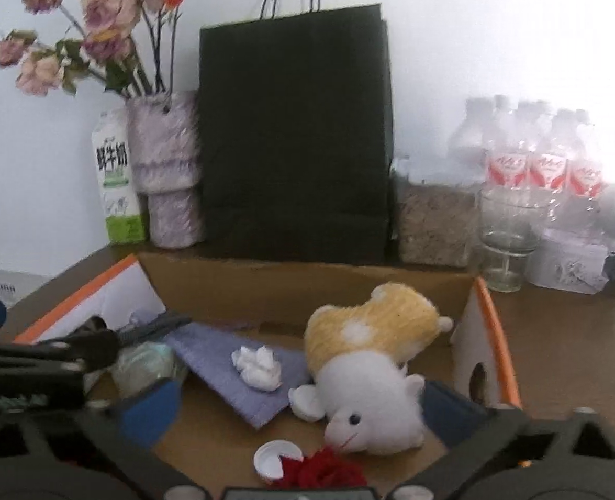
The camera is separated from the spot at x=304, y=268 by 0.335 m.
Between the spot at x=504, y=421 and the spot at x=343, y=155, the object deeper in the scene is the spot at x=343, y=155.
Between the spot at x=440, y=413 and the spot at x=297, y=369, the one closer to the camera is the spot at x=440, y=413.
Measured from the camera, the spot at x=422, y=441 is 0.215 m away.
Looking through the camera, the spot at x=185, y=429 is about 0.247 m away.
